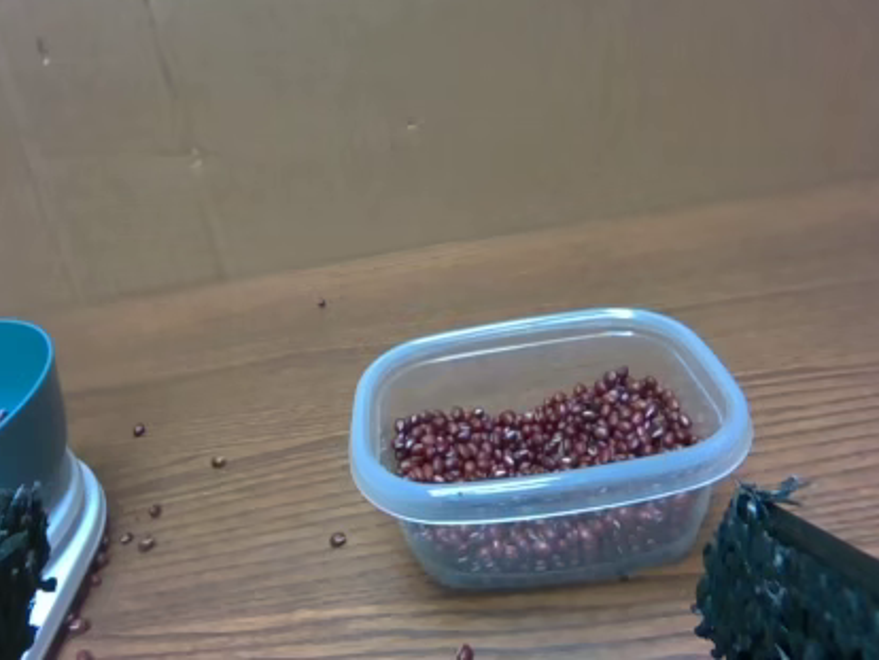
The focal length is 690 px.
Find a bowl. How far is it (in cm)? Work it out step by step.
Pixel: (618, 510)
Endpoints: (354, 477), (750, 423)
Size in pixels = √((750 - 354)² + (477 - 423)²) = 400 px
Real size ≈ 15.2 cm
Distance from the camera = focal length × real size / size in pixels = 690 × 15.2 / 400 = 26.2 cm
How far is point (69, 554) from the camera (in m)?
0.328
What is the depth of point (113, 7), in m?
0.550
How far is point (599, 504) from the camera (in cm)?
24.8
